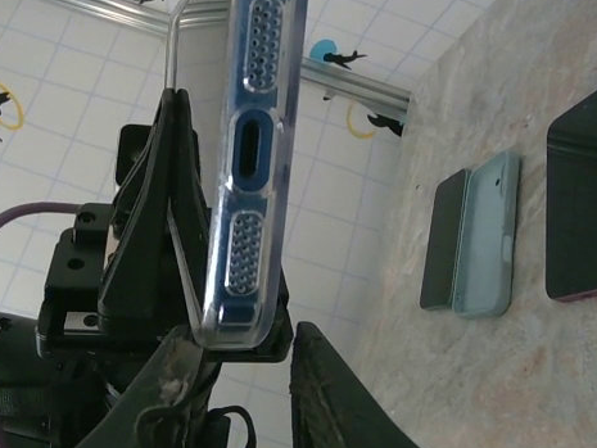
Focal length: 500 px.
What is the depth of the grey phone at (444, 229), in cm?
54.4
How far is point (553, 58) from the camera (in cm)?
44.7
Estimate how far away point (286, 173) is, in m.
0.08
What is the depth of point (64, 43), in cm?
88.8
